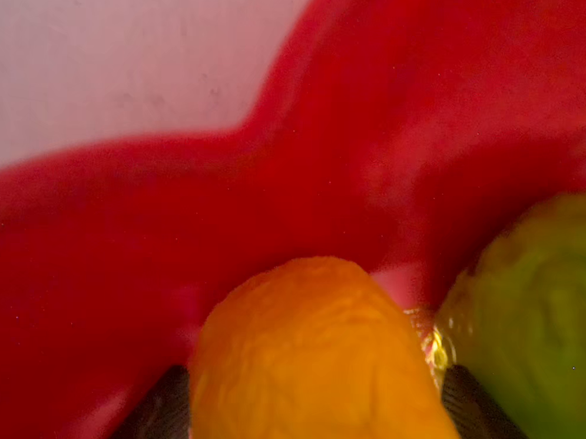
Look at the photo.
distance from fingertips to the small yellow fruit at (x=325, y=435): 2.9 centimeters.
